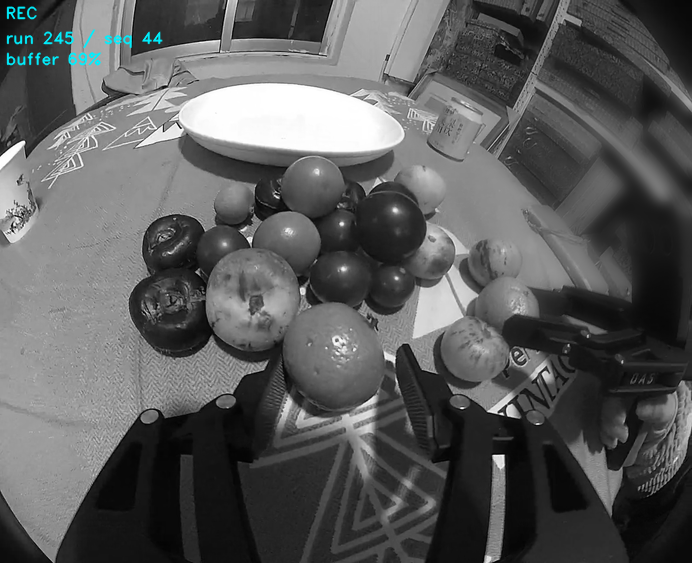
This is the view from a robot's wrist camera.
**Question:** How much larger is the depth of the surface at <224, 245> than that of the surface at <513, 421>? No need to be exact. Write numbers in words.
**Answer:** six centimetres

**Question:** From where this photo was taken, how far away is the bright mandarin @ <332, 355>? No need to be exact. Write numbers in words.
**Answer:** nine centimetres

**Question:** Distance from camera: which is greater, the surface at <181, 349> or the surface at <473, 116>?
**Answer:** the surface at <473, 116>

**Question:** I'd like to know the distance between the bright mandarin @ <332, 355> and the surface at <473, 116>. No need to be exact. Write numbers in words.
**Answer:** thirty-eight centimetres

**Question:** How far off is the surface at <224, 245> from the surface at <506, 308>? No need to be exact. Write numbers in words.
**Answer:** sixteen centimetres

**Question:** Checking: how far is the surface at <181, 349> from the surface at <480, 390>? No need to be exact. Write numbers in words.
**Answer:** seventeen centimetres

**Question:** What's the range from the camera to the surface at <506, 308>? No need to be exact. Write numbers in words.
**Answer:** fourteen centimetres

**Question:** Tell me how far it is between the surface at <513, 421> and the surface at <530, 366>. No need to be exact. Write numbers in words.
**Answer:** twelve centimetres

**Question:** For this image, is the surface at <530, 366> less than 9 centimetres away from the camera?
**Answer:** no

